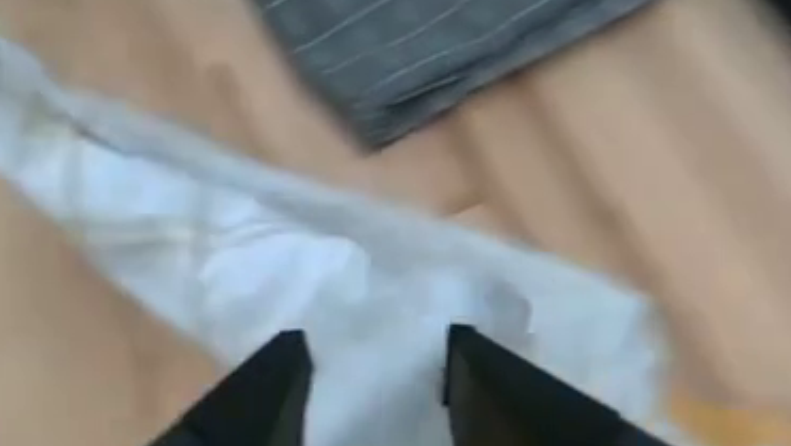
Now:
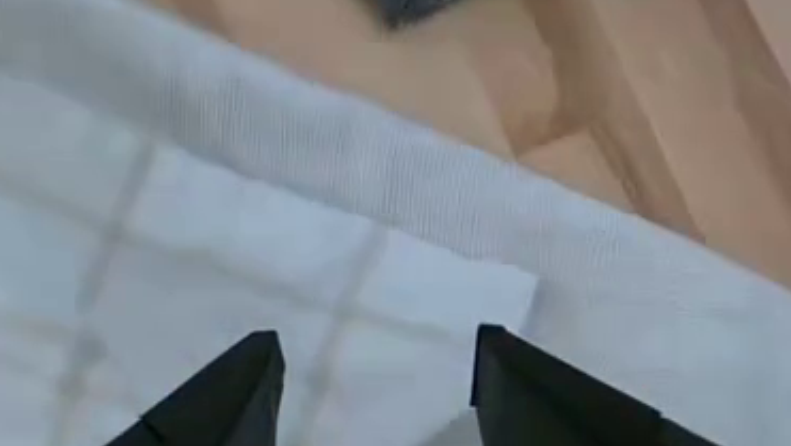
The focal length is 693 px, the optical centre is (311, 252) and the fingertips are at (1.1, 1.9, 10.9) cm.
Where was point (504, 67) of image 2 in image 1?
[433, 169]
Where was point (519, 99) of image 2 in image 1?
[443, 187]
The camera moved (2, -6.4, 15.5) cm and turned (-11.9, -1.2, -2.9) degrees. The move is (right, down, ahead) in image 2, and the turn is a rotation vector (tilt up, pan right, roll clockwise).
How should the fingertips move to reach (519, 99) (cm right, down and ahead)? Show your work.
Same point in image 1: (443, 187)
Lens distortion: small
Without the rotation = (443, 187) rotated by (11.9, 1.2, 2.9) degrees = (471, 44)
Shift in y = 44 - 99 = -55 px
Pixels from centre = 44 - 252 = -208 px
Depth = (focal length * move down - pixels from centre * move ahead) / shift = (693 * (-6.4) - (-208) * 15.5) / (-55) = (-4435.2 - (-3224)) / (-55) = -1211.2 / (-55) = 22.0 cm
Right of the camera = (x - centre x) * depth / focal length = (519 - 311) * 22.0 / 693 = 6.6 cm
Down from the camera = (y - centre y) * depth / focal length = (99 - 252) * 22.0 / 693 = -4.9 cm
From the fingertips = (right, down, depth) - fingertips = (6.6, -4.9, 22.0) - (1.1, 1.9, 10.9) = (5.5, -6.8, 11.1) cm
Between the fingers? no
